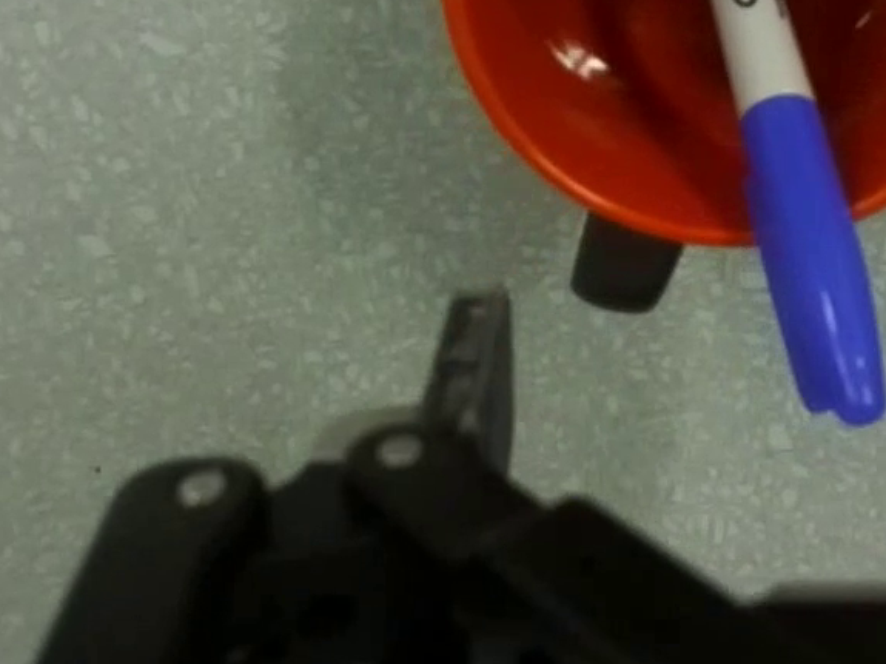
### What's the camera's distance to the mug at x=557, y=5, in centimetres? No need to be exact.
23cm

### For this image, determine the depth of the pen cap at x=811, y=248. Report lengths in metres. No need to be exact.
0.16m

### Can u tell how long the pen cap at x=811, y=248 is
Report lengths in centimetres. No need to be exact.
5cm

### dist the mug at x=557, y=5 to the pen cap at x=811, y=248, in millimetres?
85mm

